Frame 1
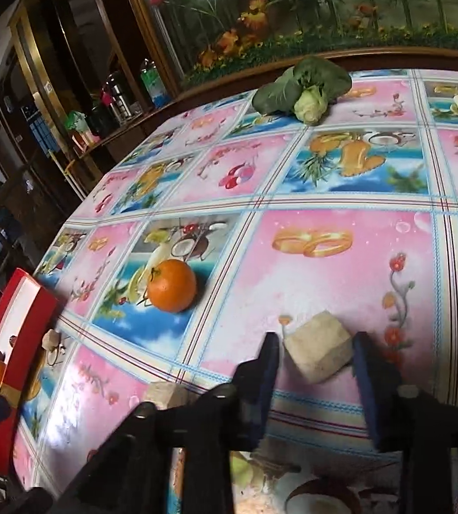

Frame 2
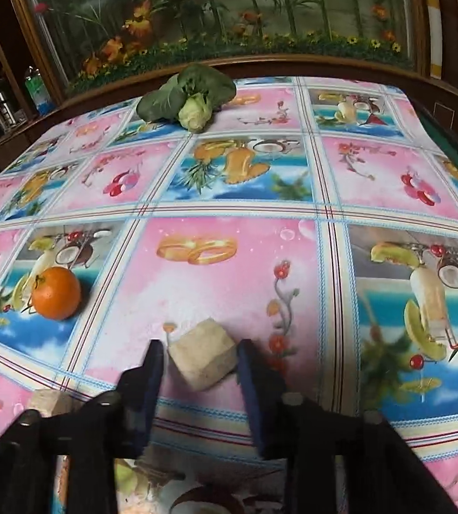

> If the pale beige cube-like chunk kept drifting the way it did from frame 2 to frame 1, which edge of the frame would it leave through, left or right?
Right.
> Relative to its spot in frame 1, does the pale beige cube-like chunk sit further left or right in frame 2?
Left.
